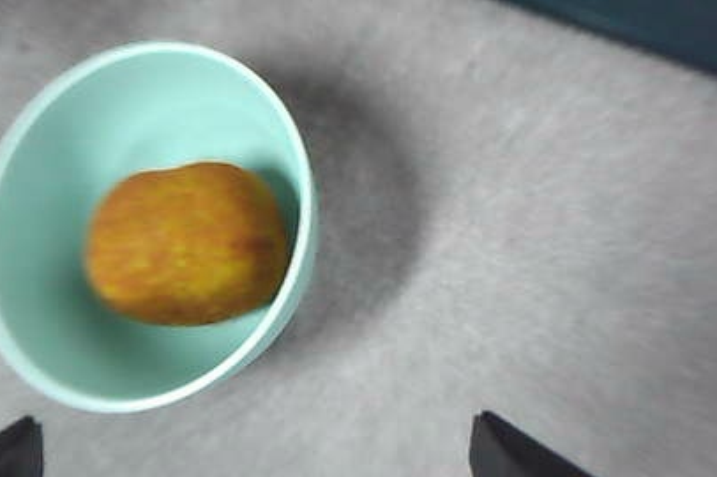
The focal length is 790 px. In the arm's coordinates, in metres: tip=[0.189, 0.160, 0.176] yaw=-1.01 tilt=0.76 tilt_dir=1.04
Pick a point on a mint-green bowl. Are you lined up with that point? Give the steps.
Mint-green bowl: at (161, 103)
Where the gripper would land if lowered straight down: (444, 467)
Gap right in the image ≈ -0.087 m
Gap up in the image ≈ 0.128 m
Image right, in the arm's axes = (cos(yaw), sin(yaw)) = (cos(-1.01), sin(-1.01)) = (0.532, -0.847)
Image up, in the arm's axes = (-sin(yaw), cos(yaw)) = (0.847, 0.532)
Move = gap right × image right + gap up × image up = -0.087 × (0.532, -0.847) + 0.128 × (0.847, 0.532) = (0.062, 0.142) m
New position = tip + move = (0.189, 0.160) + (0.062, 0.142) = (0.251, 0.302) m
Length of the move = √(0.062² + 0.142²) = 0.155 m
Lined up (within 0.02 m)? 0.155 ≥ 0.02, so no
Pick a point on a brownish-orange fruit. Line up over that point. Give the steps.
Brownish-orange fruit: at (184, 248)
Where the gripper would land if lowered straight down: (444, 467)
Gap right in the image ≈ -0.069 m
Gap up in the image ≈ 0.067 m
Image right, in the arm's axes = (cos(yaw), sin(yaw)) = (cos(-1.01), sin(-1.01)) = (0.532, -0.847)
Image up, in the arm's axes = (-sin(yaw), cos(yaw)) = (0.847, 0.532)
Move = gap right × image right + gap up × image up = -0.069 × (0.532, -0.847) + 0.067 × (0.847, 0.532) = (0.020, 0.094) m
New position = tip + move = (0.189, 0.160) + (0.020, 0.094) = (0.209, 0.254) m
Length of the move = √(0.020² + 0.094²) = 0.096 m
Lined up before moving (within 0.02 m)? 0.096 ≥ 0.02, so no
